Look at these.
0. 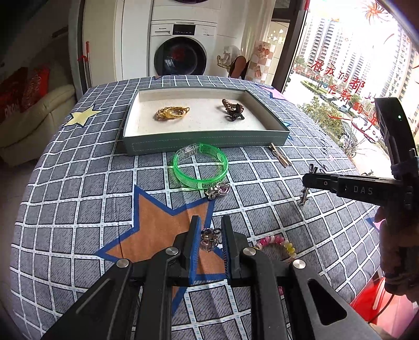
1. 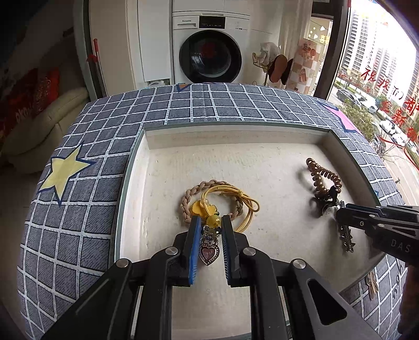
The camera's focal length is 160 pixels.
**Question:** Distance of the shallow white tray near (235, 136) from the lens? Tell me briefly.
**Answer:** Its depth is about 20.5 cm.

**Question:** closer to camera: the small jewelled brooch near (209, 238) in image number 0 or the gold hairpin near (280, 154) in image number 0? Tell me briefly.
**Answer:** Going with the small jewelled brooch.

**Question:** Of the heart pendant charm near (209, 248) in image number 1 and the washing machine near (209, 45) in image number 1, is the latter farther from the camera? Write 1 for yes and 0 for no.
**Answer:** 1

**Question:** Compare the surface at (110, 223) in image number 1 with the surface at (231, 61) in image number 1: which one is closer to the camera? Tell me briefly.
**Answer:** The surface at (110, 223) in image number 1 is closer.

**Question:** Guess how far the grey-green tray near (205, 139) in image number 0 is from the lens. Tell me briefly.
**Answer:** The grey-green tray near (205, 139) in image number 0 sits about 23.9 cm away.

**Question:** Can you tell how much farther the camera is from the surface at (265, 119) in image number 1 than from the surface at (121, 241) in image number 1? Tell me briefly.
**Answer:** That's about 16.4 cm.

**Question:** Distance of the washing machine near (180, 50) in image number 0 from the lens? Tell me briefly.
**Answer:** 102.8 cm or so.

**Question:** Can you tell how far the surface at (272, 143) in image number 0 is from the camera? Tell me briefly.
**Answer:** 28.2 cm from the camera.

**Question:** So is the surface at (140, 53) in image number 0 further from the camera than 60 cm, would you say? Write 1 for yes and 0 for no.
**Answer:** 1

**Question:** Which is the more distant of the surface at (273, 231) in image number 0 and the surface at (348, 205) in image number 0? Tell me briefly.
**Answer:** The surface at (348, 205) in image number 0.

